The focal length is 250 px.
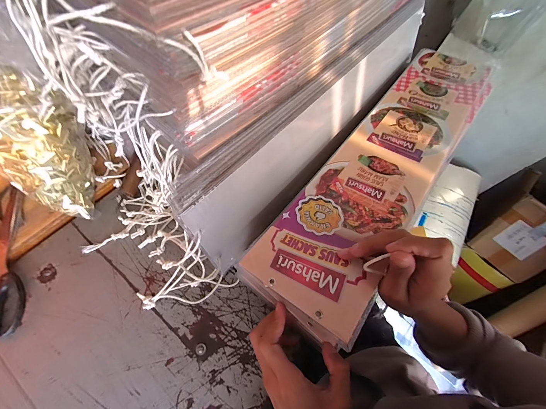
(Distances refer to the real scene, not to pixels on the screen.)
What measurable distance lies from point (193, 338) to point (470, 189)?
0.986 meters

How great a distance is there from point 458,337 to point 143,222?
0.433 metres

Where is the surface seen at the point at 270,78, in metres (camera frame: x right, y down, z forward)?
(-0.002, -0.137, 0.275)

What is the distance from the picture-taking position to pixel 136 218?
353 millimetres

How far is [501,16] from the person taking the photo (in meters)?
0.603

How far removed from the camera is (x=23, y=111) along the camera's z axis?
0.246 metres

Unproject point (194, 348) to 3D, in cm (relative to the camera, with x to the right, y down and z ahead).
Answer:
(-9.0, 16.8, 29.4)

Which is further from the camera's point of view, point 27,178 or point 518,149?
point 518,149

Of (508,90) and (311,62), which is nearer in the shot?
(311,62)

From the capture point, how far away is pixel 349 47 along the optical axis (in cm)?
37.4

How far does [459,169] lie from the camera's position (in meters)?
0.859

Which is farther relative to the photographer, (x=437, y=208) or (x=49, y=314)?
(x=437, y=208)

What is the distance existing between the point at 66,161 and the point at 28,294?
0.554ft

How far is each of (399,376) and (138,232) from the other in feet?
1.470

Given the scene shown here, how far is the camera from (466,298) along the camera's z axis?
0.997 m

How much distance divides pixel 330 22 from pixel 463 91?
0.941ft

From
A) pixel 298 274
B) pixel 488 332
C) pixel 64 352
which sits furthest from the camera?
pixel 488 332

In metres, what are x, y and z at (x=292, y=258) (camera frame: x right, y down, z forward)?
(0.021, 0.057, 0.265)

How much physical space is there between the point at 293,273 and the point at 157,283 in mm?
185

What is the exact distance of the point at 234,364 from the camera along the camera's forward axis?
0.956 feet

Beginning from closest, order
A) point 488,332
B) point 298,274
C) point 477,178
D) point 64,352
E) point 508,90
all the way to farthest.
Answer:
1. point 298,274
2. point 64,352
3. point 488,332
4. point 508,90
5. point 477,178

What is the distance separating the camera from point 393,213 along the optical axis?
0.295 m

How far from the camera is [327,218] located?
295 millimetres
